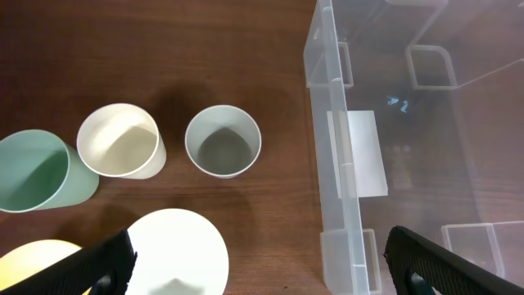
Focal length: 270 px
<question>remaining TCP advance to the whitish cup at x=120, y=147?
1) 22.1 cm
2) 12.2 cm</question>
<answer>1) 22.1 cm</answer>
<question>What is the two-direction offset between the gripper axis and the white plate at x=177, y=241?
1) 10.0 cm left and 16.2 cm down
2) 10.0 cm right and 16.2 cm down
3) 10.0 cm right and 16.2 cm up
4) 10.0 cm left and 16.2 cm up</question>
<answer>1) 10.0 cm left and 16.2 cm down</answer>
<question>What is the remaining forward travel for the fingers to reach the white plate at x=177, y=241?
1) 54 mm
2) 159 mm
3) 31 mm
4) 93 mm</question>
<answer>2) 159 mm</answer>
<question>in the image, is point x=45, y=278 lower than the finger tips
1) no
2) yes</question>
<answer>2) yes</answer>
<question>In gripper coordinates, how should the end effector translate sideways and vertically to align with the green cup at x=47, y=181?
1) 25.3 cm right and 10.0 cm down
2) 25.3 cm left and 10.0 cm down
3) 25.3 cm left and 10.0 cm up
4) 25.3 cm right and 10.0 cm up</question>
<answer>2) 25.3 cm left and 10.0 cm down</answer>
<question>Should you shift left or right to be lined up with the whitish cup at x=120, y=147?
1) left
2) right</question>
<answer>1) left</answer>
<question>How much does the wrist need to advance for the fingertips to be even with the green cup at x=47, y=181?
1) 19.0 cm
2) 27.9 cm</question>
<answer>1) 19.0 cm</answer>
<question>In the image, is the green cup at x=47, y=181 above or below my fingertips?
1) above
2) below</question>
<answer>1) above</answer>
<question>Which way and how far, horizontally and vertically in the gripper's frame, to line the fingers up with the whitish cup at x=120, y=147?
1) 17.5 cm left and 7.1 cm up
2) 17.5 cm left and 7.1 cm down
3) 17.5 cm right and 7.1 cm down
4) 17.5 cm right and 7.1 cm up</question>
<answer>2) 17.5 cm left and 7.1 cm down</answer>
